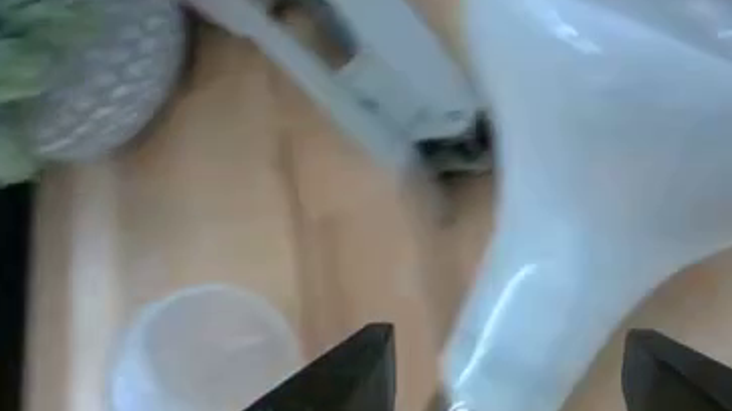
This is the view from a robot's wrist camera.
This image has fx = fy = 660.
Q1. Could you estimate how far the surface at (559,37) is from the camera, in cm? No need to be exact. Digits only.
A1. 11

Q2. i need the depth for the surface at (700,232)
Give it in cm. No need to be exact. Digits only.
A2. 12

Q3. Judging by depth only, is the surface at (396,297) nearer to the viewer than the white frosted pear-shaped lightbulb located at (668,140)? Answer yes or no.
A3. no

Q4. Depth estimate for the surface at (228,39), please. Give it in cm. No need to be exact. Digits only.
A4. 29

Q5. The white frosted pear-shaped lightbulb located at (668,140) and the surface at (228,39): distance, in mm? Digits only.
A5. 219

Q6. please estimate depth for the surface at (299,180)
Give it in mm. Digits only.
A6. 238

